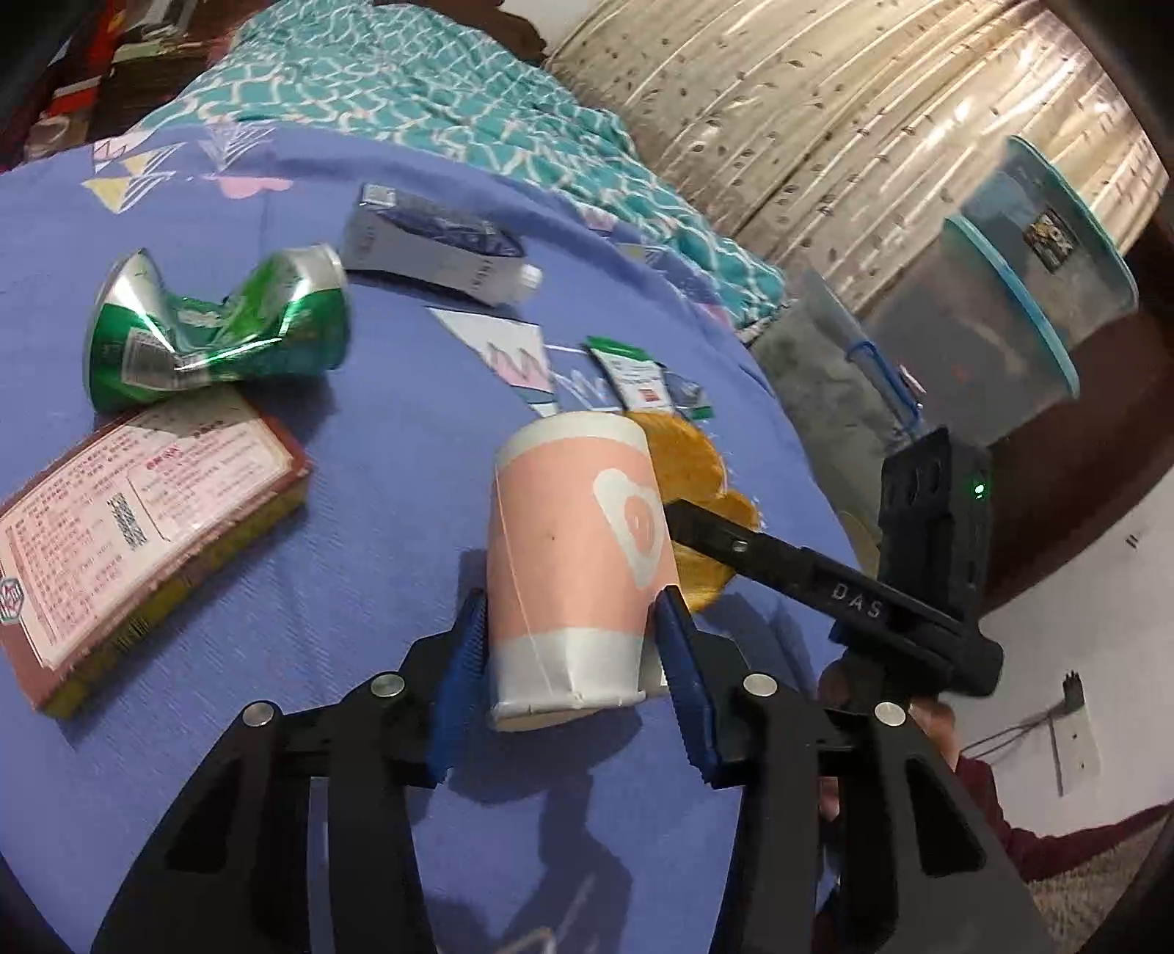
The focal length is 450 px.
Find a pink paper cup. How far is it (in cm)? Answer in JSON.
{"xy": [580, 548], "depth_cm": 10.7}
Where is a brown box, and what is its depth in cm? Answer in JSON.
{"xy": [193, 468], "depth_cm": 9.7}
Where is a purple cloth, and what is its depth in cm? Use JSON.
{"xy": [585, 836], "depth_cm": 13.2}
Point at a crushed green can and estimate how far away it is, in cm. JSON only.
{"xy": [218, 346], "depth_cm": 10.0}
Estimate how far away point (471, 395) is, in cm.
22.9
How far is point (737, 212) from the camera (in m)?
1.25
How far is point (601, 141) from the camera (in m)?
1.11
